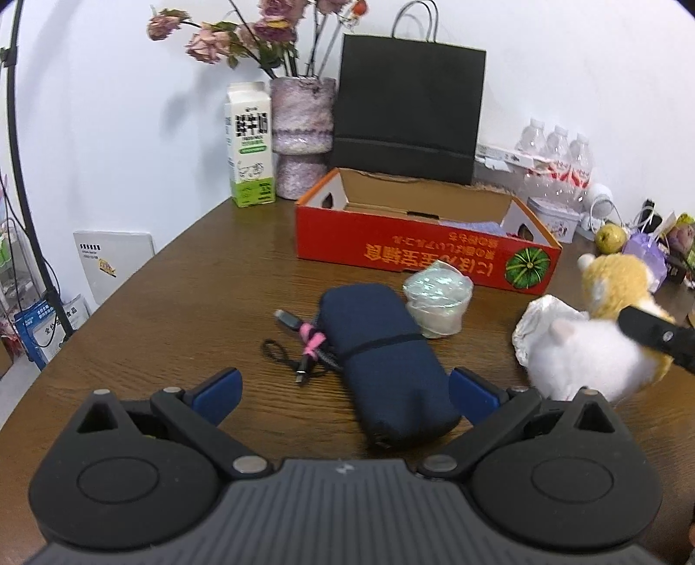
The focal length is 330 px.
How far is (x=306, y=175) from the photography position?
58.5cm

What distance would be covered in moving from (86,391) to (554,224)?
2.418ft

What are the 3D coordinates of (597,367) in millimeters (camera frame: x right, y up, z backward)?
(134, -41, -130)

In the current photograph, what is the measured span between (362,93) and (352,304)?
0.418m

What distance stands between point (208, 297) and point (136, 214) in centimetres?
71.0

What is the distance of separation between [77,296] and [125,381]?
124.8 cm

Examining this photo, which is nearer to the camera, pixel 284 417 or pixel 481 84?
pixel 284 417

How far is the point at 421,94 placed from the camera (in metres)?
0.471

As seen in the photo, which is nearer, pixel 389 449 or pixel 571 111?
pixel 389 449

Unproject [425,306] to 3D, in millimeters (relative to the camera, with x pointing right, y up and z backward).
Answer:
(68, -14, -271)

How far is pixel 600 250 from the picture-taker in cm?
51.2

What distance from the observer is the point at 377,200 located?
1.875 feet

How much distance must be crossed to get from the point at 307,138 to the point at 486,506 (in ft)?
1.918

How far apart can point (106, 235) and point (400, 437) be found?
109.4 cm

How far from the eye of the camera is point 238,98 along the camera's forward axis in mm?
468

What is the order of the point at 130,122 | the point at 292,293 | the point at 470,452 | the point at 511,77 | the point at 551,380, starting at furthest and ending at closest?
the point at 130,122
the point at 511,77
the point at 292,293
the point at 551,380
the point at 470,452

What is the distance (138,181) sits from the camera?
0.744 meters

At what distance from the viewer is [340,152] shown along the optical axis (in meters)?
0.547

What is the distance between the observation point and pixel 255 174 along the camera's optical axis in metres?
0.549

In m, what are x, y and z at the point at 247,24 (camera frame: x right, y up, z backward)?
(-0.184, 0.498, -0.433)

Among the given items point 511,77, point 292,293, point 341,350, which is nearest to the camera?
point 341,350

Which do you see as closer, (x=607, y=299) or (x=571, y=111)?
(x=607, y=299)

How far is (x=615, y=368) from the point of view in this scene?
0.126 meters
